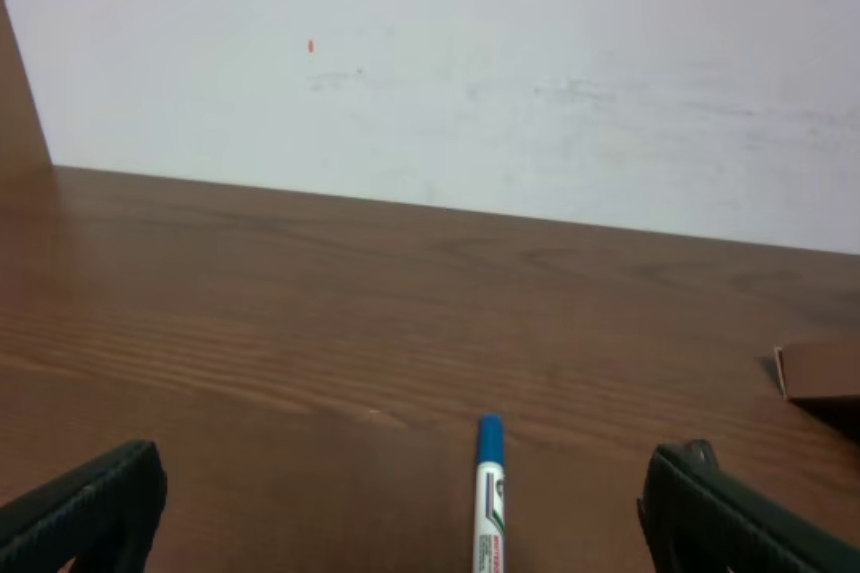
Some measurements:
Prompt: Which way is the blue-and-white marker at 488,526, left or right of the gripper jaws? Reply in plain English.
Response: To reach the blue-and-white marker at 488,526, the hand has to go right.

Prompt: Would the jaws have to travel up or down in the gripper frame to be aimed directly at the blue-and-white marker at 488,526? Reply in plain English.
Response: In the end effector's frame, pointing straight at the blue-and-white marker at 488,526 requires the gripper to move down.

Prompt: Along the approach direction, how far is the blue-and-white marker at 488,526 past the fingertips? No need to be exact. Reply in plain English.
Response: Along the tool axis, the blue-and-white marker at 488,526 sits beyond the tool tip by 0.10 m.

